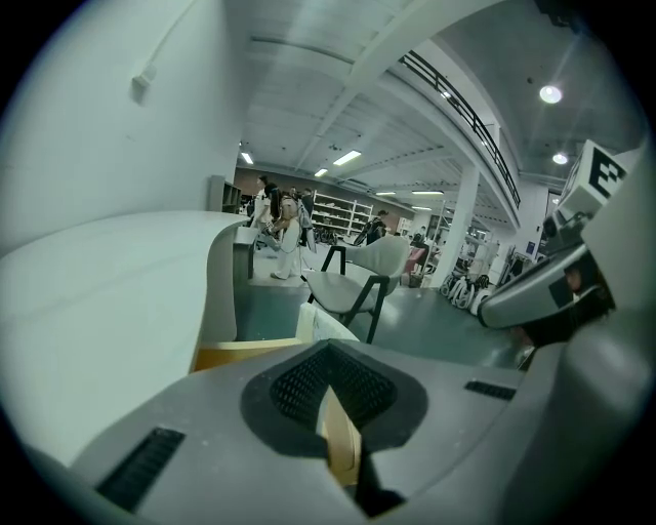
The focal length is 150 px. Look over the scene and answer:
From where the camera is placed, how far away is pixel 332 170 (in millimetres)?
4934

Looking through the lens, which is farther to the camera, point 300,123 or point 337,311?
point 300,123

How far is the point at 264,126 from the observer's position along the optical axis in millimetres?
2533

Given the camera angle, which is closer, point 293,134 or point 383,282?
point 383,282

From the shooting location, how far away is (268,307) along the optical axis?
126.9cm

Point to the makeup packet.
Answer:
(338, 446)

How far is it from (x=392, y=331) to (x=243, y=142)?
5317mm

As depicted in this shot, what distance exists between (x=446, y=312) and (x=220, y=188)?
3083mm

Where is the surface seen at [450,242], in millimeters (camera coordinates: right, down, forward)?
(2300, -412, 2394)

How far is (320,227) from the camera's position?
16.641 feet

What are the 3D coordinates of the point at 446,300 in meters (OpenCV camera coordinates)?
(2.050, 0.618, 2.211)

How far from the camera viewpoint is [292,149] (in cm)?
370.1

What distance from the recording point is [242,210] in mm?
3605

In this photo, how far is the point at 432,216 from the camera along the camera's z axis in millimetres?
4407

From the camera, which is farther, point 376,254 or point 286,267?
point 286,267

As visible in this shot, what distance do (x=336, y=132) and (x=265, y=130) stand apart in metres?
1.612

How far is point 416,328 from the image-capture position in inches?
55.45

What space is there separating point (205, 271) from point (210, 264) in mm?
563
